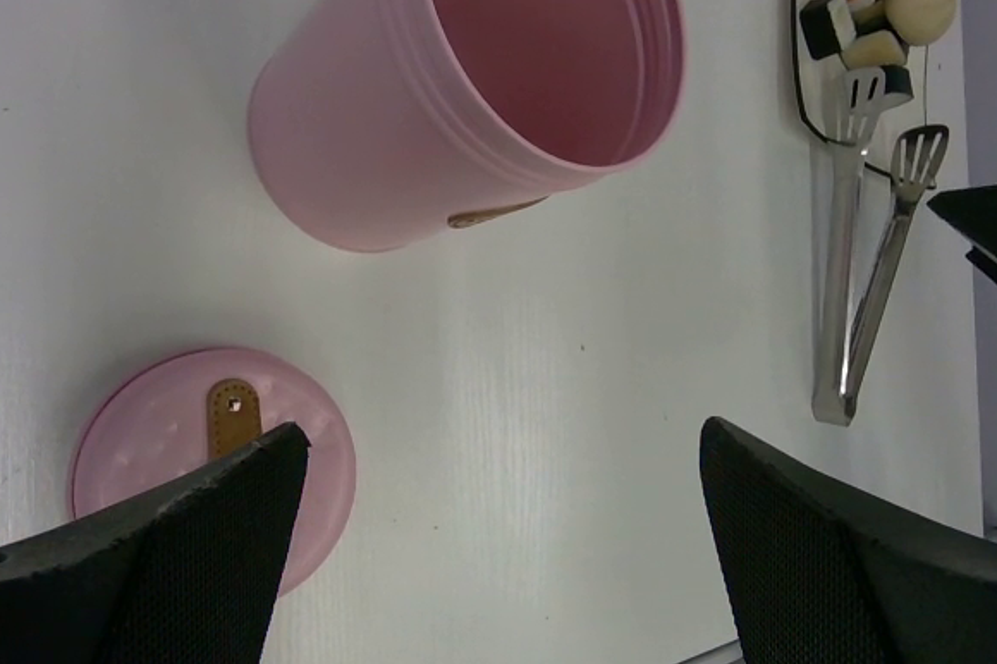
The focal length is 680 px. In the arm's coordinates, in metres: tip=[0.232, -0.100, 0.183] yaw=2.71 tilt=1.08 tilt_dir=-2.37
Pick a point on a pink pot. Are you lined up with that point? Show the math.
Pink pot: at (556, 90)
Going straight down, the gripper lands at: (274, 421)
Gap right in the picture: about 0.083 m
Gap up in the picture: about 0.135 m
Picture right, in the arm's axes = (cos(yaw), sin(yaw)) = (cos(2.71), sin(2.71)) = (-0.908, 0.418)
Picture up, in the arm's axes = (-sin(yaw), cos(yaw)) = (-0.418, -0.908)
Move = gap right * picture right + gap up * picture up = 0.083 * (-0.908, 0.418) + 0.135 * (-0.418, -0.908) = (-0.132, -0.088) m
New position = tip + move = (0.232, -0.100) + (-0.132, -0.088) = (0.100, -0.188) m
Distance to move = sqrt((-0.132)^2 + (-0.088)^2) = 0.159 m
Lined up (within 0.02 m)? 0.159 >= 0.02, so no
